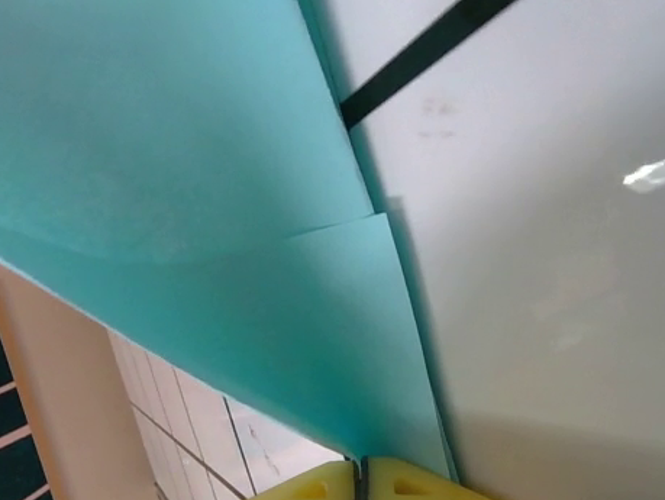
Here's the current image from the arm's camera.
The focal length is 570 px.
From where the picture was taken, the point at (506, 250) is about 0.063 m away.
The direct distance between the point at (226, 318) and the point at (136, 467) works out to 0.697 m.
Given the point at (394, 405) and the point at (136, 467), the farther one from the lens is the point at (136, 467).
The distance between the lens and the point at (480, 122) is 0.061 m.
Seen from the camera, the point at (57, 165) lies at a depth of 0.073 m.
Relative to the camera, the point at (226, 318) sits at a depth of 0.081 m.
From the lens, the point at (502, 254) is about 0.063 m away.
